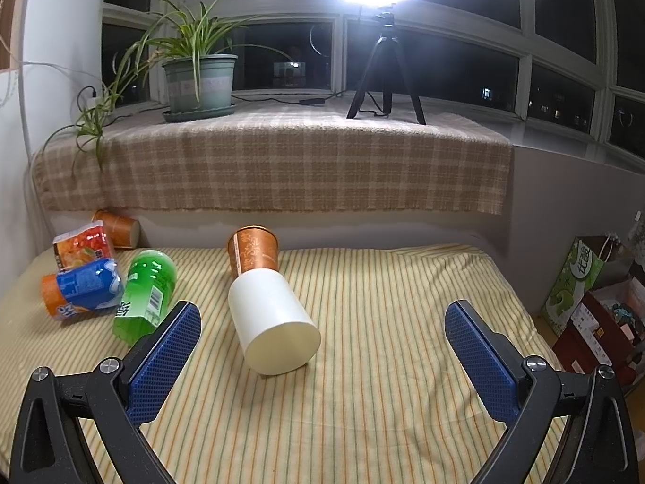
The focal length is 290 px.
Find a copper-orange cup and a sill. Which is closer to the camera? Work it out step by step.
Copper-orange cup: at (253, 248), depth: about 35.6 cm
Sill: at (272, 159), depth: about 41.6 cm
Compare the depths: 35.6 < 41.6
Closer: copper-orange cup
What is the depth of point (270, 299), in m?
0.264
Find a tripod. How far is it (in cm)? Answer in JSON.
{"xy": [386, 49], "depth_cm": 42.8}
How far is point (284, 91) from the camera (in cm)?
109.9
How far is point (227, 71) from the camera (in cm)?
48.2
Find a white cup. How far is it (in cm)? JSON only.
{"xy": [272, 325], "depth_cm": 23.3}
